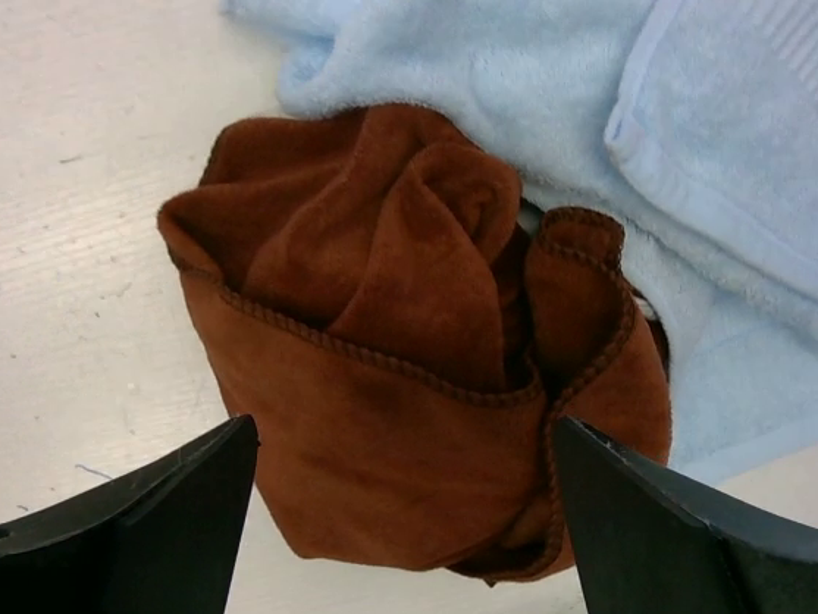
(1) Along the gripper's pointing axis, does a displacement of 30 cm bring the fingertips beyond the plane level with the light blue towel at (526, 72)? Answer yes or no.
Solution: Yes
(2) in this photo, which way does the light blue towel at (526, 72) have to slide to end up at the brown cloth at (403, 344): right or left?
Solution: Left
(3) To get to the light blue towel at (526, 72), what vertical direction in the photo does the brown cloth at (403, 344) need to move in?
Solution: Up
